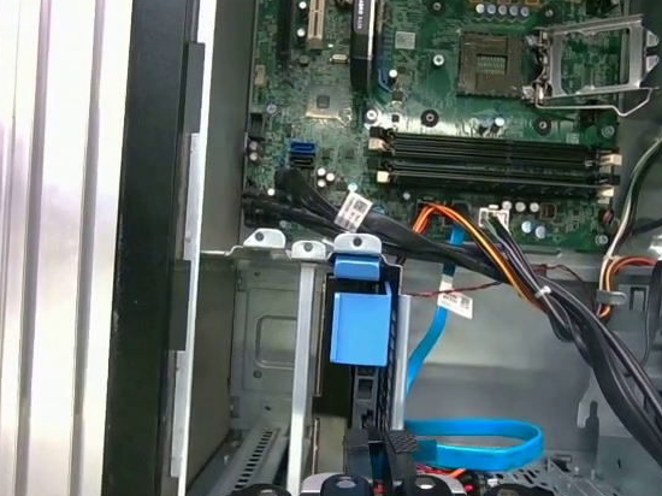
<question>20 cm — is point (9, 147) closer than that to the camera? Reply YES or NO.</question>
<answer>NO.</answer>
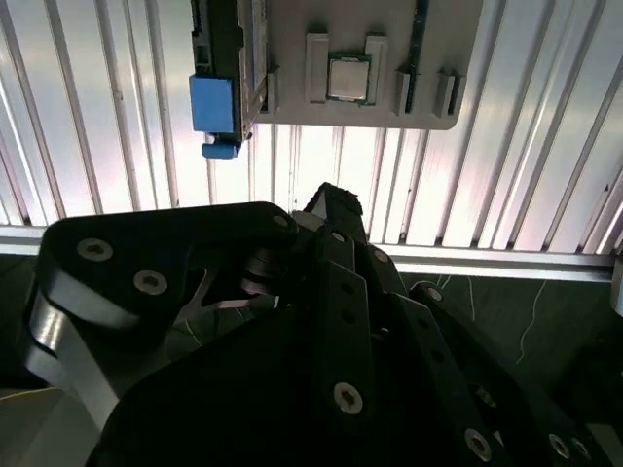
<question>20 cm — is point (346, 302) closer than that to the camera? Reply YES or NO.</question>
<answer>YES.</answer>
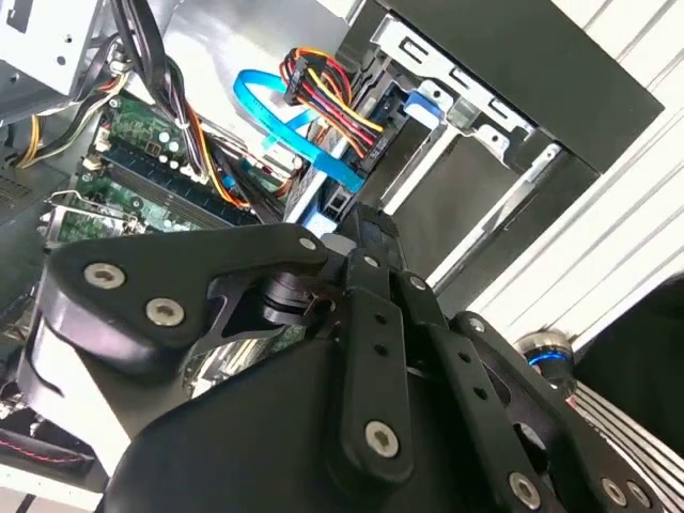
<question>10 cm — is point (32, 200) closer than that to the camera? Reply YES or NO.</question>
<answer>NO.</answer>
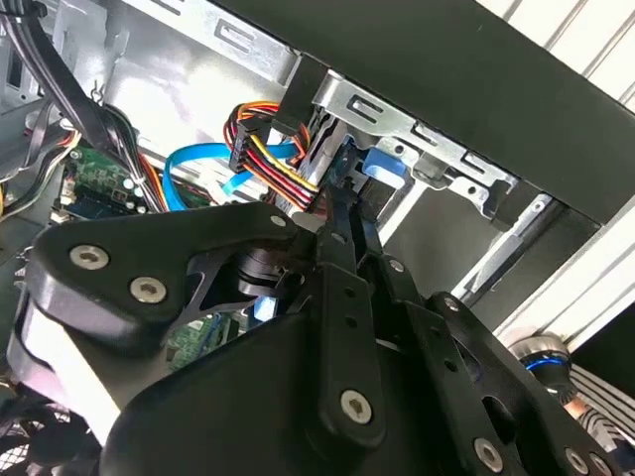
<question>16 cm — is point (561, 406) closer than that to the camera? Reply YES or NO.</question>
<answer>YES.</answer>
